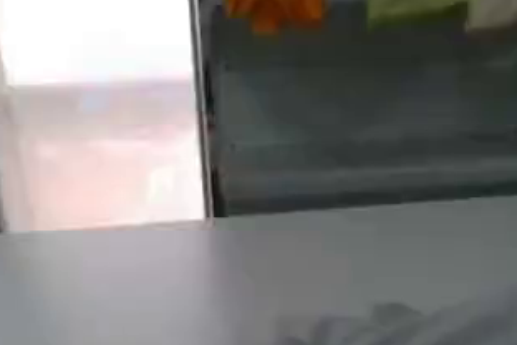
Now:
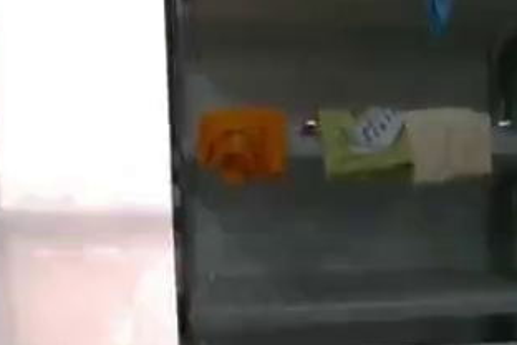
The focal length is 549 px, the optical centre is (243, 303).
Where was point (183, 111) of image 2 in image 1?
out of view
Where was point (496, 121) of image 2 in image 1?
out of view
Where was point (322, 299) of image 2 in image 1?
[360, 166]
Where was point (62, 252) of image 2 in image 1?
[76, 129]
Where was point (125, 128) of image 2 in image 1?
out of view
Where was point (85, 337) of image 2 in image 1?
[107, 220]
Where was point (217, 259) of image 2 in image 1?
[244, 130]
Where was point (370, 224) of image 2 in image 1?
[409, 86]
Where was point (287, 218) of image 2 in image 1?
[318, 81]
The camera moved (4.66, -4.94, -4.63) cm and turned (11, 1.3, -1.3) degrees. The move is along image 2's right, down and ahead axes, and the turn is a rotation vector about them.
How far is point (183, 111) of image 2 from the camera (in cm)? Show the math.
Match in image 1: out of view, so can't triangulate
Depth ≈ 145.4 cm
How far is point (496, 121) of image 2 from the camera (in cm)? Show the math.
Match in image 1: out of view, so can't triangulate
Depth ≈ 154.9 cm
